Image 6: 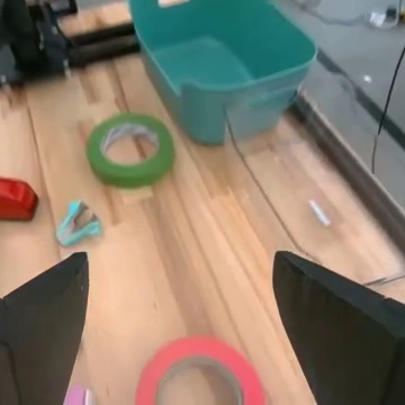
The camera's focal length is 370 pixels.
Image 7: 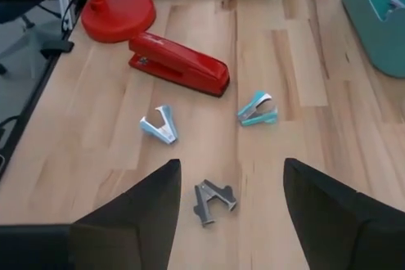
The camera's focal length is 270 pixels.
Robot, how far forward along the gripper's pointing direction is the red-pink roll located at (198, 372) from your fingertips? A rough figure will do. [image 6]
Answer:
189 mm
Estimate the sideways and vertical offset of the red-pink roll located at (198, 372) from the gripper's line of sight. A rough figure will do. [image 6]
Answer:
right by 39 mm and down by 233 mm
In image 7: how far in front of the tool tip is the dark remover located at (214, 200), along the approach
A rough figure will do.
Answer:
181 mm
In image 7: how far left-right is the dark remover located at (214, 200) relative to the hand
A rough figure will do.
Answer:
left by 6 mm
